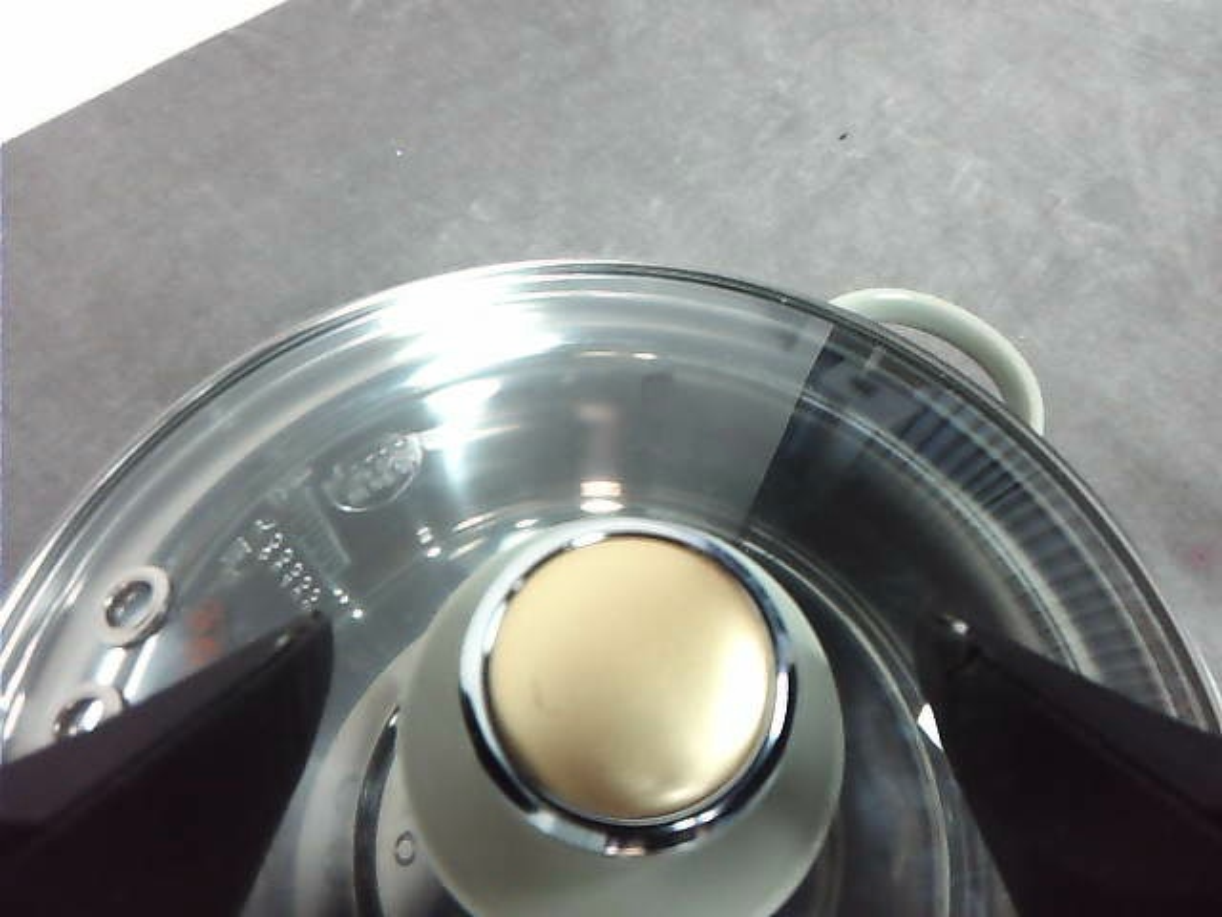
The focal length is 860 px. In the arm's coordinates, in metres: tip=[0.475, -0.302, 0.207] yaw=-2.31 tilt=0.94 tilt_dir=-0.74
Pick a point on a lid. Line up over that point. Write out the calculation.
Lid: at (455, 415)
Spot straight below the gripper: (624, 634)
Error right in the picture ≈ -0.041 m
Error up in the picture ≈ 0.076 m
Picture right, in the arm's axes = (cos(yaw), sin(yaw)) = (cos(-2.31), sin(-2.31)) = (-0.674, -0.739)
Picture up, in the arm's axes = (-sin(yaw), cos(yaw)) = (0.739, -0.674)
Move = error right × picture right + error up × picture up = -0.041 × (-0.674, -0.739) + 0.076 × (0.739, -0.674) = (0.084, -0.021) m
Target = tip + move = (0.475, -0.302) + (0.084, -0.021) = (0.559, -0.323) m
Length of the move = √(0.084² + (-0.021)²) = 0.087 m
Lined up before moving (within 0.02 m)? 0.087 ≥ 0.02, so no
